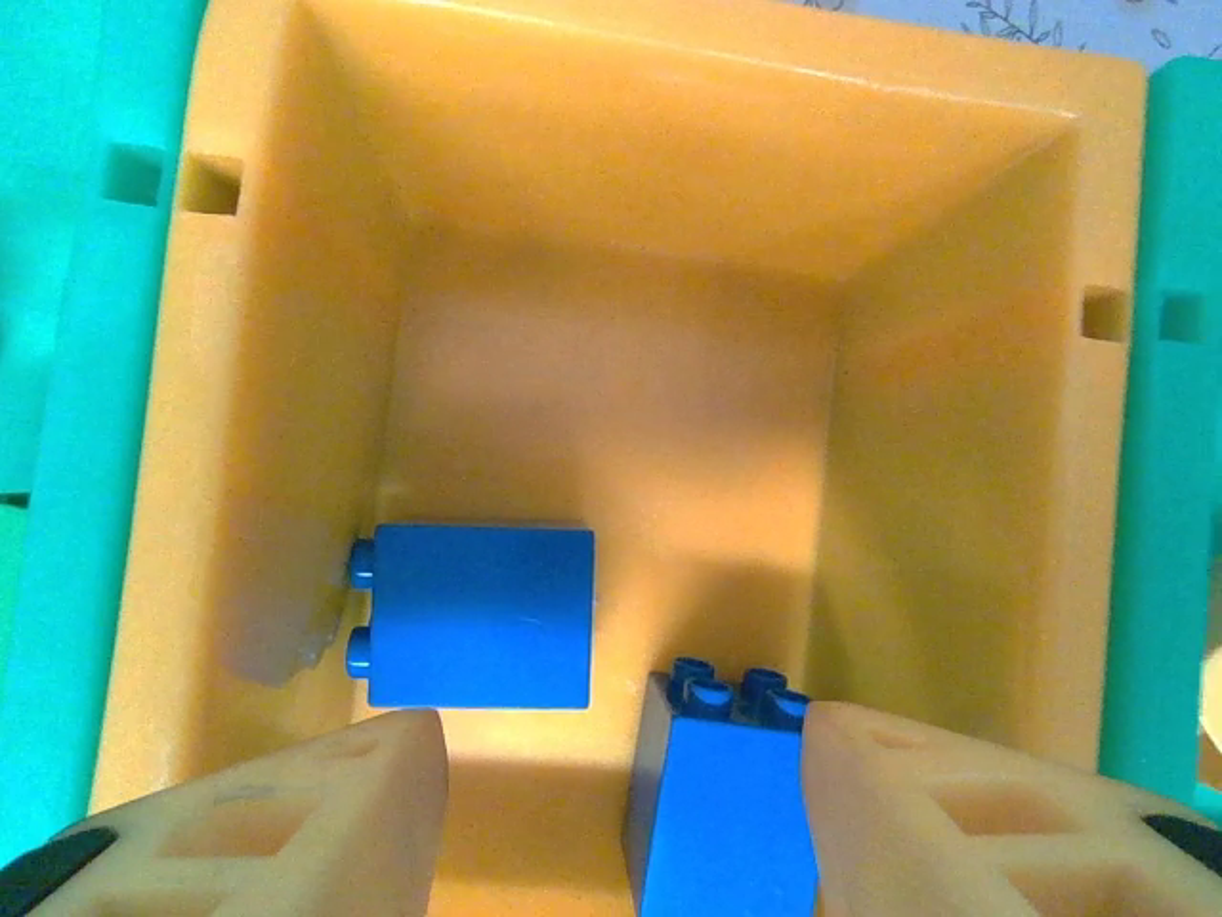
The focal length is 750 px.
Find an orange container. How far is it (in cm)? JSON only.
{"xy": [631, 134], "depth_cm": 11.4}
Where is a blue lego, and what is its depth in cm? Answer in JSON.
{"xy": [737, 803], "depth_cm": 13.2}
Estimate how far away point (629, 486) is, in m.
0.164
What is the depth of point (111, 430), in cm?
8.4
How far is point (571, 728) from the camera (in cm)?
16.2
